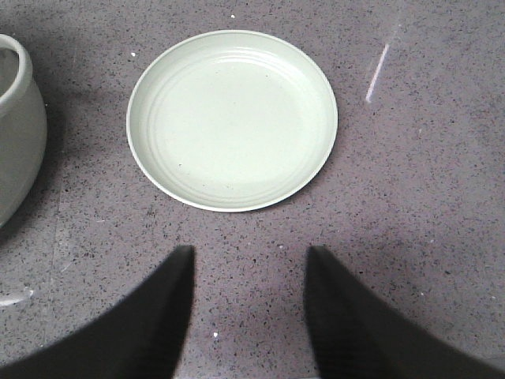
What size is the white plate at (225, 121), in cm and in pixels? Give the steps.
True span ≈ 19.4 cm
Edges: (127, 121), (336, 121)
Span in pixels = 336 − 127 = 209 px
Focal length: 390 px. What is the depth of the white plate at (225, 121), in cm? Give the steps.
Distance from the camera = focal length × true span ÷ span in pixels = 390 × 19.4 ÷ 209 = 36.2 cm
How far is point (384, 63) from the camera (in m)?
0.43
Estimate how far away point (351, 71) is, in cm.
42.1
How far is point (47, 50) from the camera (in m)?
0.43
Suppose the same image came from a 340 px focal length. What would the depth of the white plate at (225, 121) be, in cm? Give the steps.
Distance from the camera = focal length × true span ÷ span in pixels = 340 × 19.4 ÷ 209 = 31.6 cm
